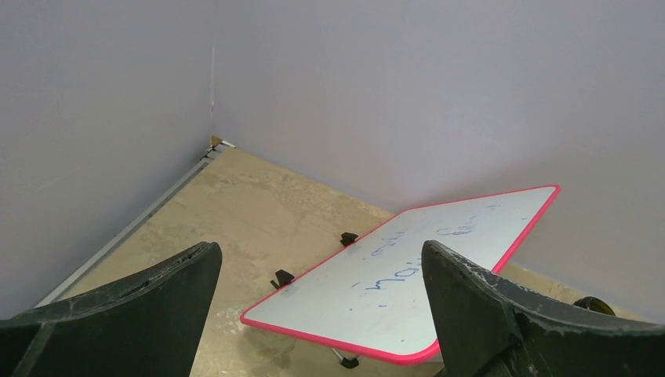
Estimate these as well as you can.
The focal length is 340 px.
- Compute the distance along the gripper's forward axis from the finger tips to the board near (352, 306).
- 2.6 inches
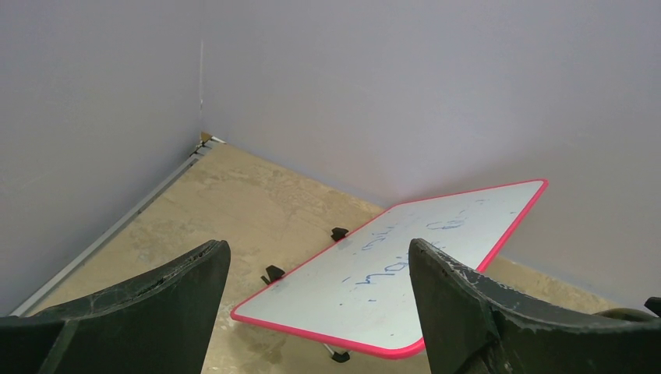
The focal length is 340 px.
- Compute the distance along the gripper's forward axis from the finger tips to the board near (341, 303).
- 2.6 inches
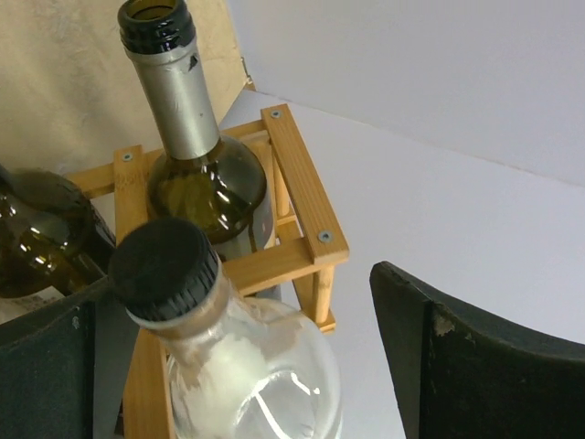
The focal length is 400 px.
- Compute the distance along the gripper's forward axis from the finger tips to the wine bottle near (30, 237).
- 1.5 inches
